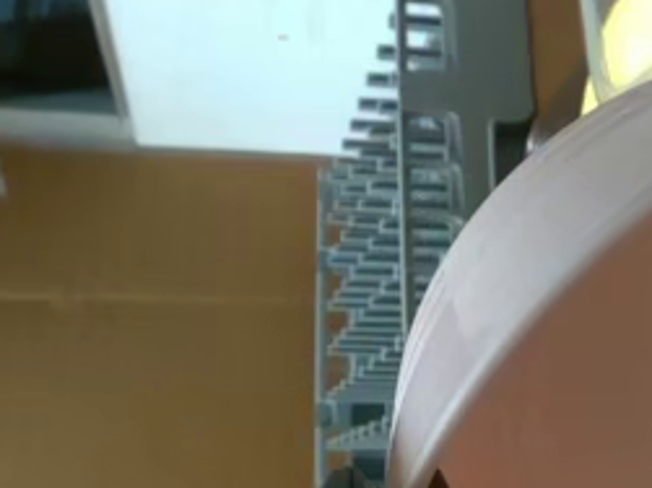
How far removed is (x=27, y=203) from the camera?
46.75 inches

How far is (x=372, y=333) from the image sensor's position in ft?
3.355

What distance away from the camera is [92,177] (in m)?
1.205

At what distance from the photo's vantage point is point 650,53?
272mm

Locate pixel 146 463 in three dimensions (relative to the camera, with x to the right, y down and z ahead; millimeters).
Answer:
(-235, 290, 1137)

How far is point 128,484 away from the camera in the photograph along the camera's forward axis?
3.706 feet

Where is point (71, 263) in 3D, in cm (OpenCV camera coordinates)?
(-34.6, 2.6, 117.8)

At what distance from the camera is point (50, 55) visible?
1218 mm

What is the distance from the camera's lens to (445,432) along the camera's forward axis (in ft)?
0.258

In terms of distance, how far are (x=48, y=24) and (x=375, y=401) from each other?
719mm

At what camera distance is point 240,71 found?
0.996m

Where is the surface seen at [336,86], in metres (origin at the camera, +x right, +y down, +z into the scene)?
(0.014, -0.192, 1.028)

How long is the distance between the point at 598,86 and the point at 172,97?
33.79 inches

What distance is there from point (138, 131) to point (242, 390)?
0.388 metres

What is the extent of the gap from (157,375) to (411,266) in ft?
2.205

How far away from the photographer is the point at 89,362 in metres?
1.156
